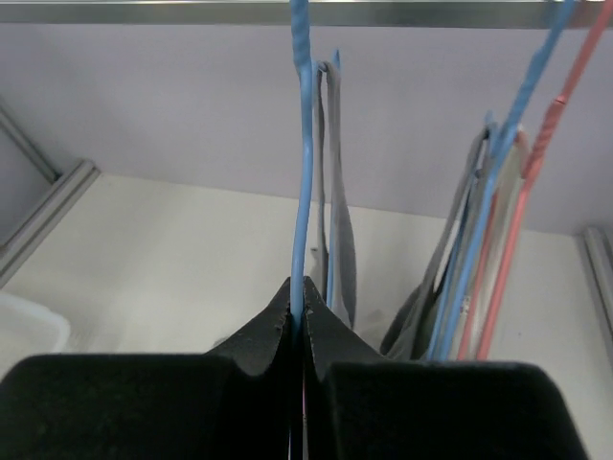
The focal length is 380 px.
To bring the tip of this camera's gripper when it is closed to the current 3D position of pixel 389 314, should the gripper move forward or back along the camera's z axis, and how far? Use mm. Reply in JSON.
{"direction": "forward", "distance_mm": 406}

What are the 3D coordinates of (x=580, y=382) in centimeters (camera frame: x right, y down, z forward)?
(36.8, 20.0, 49.7)

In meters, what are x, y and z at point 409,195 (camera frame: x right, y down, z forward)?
(0.183, -0.068, 0.666)

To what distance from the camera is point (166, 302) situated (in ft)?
2.079

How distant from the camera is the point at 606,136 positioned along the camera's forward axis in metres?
0.492

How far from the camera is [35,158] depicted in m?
0.836

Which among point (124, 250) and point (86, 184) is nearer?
point (124, 250)

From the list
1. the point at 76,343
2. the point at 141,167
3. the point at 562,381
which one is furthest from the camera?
the point at 141,167

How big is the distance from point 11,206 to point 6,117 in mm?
189

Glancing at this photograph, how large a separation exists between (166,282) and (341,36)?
482 millimetres

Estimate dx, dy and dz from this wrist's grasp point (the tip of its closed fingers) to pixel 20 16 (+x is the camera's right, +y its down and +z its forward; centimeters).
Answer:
(-14.2, -13.1, 4.1)

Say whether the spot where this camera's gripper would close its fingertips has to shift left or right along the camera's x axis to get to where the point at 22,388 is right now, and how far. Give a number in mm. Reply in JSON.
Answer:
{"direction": "left", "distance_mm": 21}

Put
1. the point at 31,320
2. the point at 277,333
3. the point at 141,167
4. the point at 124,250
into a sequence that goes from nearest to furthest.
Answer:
the point at 277,333 → the point at 31,320 → the point at 124,250 → the point at 141,167

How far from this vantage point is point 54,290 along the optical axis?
2.200 ft

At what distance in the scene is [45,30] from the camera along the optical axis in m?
0.580

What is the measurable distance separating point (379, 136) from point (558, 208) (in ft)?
1.040

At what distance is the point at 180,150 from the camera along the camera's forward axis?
72.7 cm

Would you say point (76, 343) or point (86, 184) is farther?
point (86, 184)

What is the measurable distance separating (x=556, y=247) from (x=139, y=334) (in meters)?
0.706

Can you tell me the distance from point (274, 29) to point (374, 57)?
0.135 m

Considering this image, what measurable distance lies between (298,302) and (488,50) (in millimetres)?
461

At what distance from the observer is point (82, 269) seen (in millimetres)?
693

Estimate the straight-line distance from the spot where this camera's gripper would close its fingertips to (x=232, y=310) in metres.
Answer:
0.489

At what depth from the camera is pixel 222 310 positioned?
2.011 ft

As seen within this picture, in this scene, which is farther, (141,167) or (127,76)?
(141,167)

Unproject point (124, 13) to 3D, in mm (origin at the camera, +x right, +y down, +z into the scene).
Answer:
(-84, -102, 172)

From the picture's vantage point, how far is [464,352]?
0.833 feet
